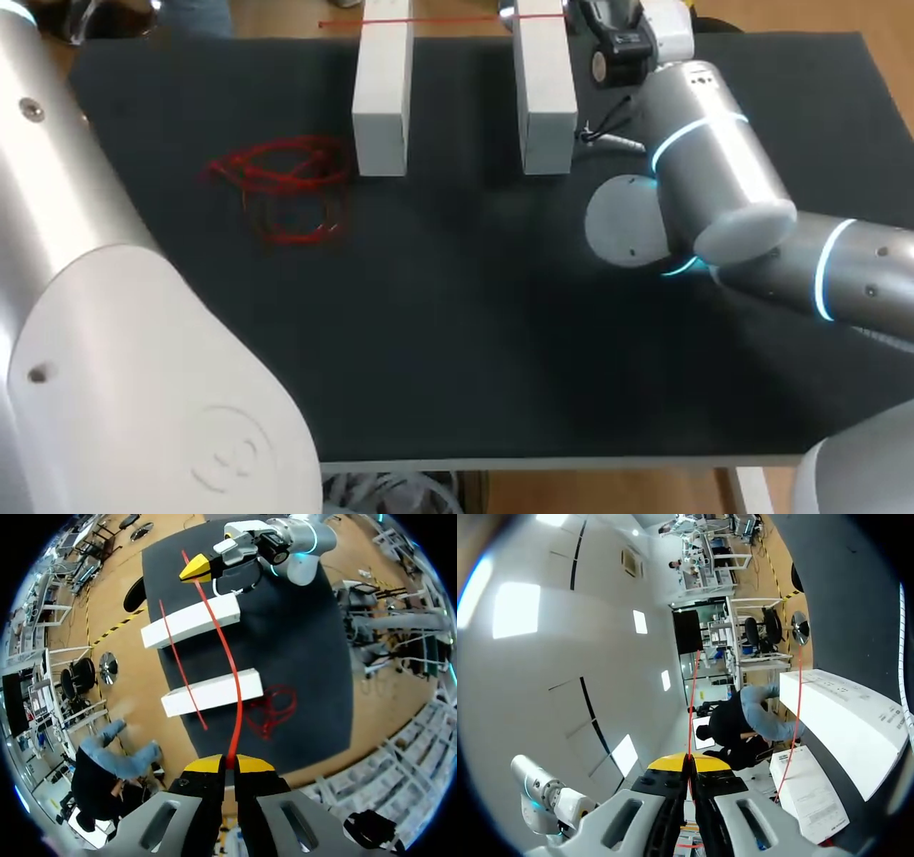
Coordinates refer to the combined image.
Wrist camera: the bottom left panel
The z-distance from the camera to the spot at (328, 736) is 20.7 in.
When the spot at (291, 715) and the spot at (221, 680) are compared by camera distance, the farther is the spot at (291, 715).
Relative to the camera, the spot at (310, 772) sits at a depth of 56.3 in.
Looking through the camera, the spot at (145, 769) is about 45.2 in away.
